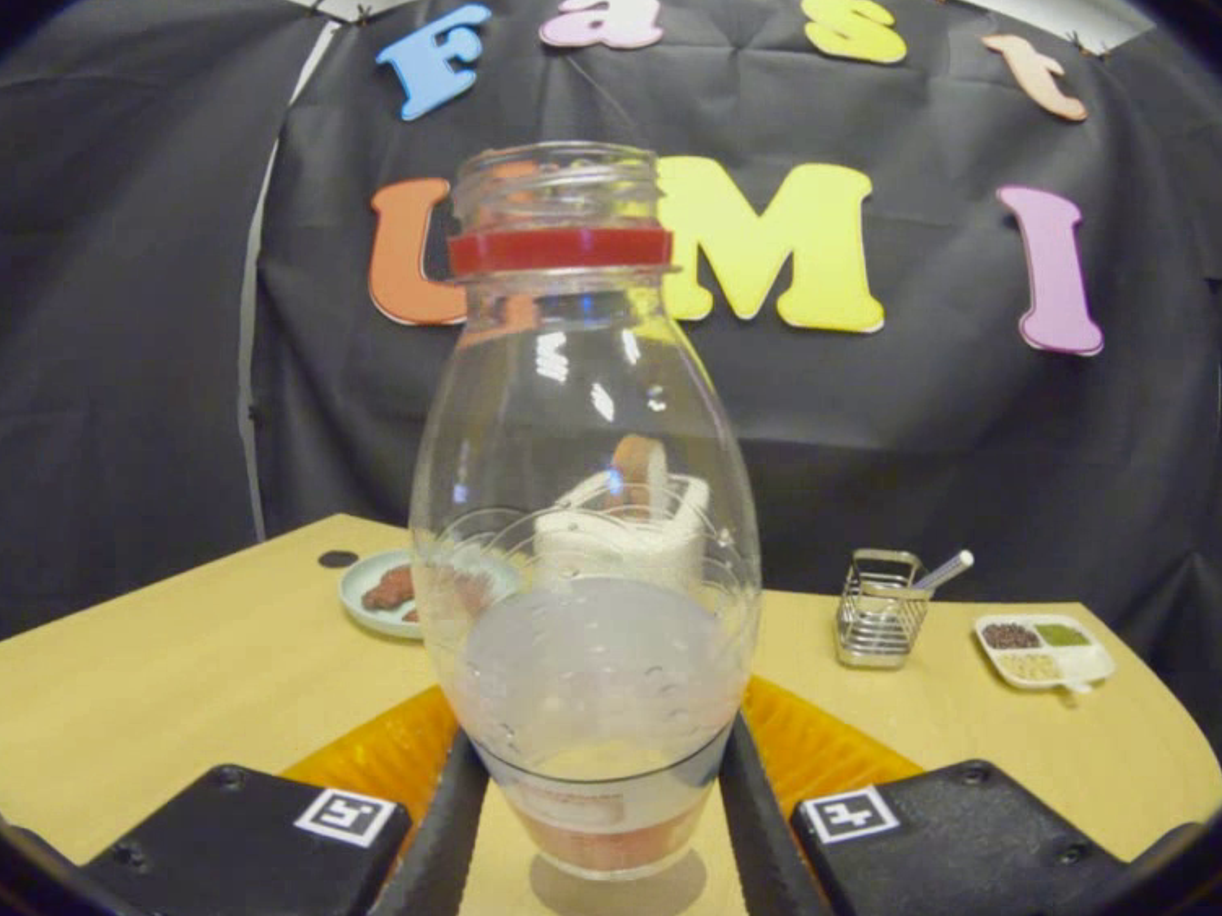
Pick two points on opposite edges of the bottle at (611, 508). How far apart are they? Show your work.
True size ≈ 5.7 cm
Edge pixels: (411, 522), (750, 499)
Apparent size = √((750 - 411)² + (522 - 499)²) = 340 px
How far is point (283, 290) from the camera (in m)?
0.881
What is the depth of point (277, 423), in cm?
94.5
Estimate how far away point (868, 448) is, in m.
0.610
